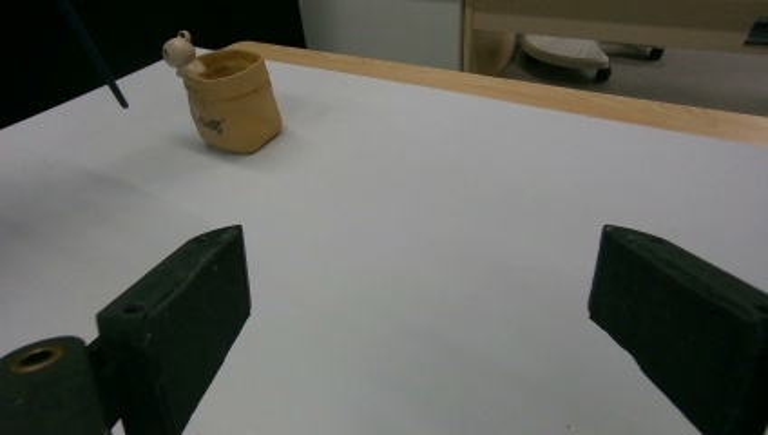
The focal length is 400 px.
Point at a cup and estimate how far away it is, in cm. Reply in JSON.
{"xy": [230, 104], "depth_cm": 34.4}
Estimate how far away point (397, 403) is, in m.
0.192
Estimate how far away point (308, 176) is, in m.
0.342
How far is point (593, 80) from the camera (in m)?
1.717
